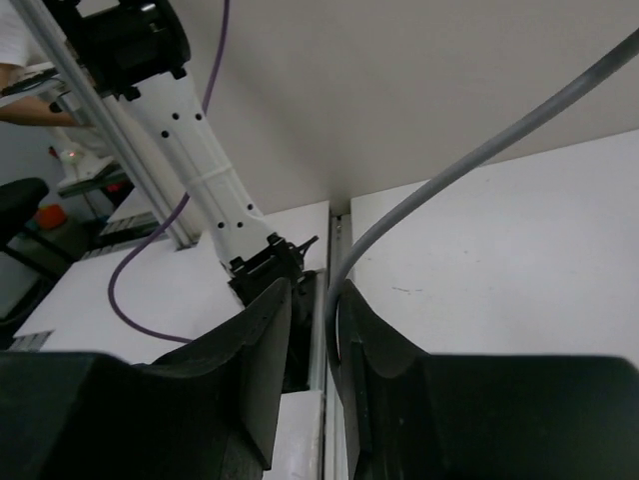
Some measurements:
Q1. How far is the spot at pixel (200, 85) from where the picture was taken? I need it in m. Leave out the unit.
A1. 0.629

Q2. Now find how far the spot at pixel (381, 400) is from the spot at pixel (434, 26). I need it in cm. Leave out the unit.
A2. 64.2

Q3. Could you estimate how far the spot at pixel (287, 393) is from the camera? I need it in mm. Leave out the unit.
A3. 446

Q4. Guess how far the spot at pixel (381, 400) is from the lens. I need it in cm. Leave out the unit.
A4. 4.7

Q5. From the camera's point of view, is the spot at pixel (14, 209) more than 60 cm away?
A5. Yes.

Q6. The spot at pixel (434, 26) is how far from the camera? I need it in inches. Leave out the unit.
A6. 22.7

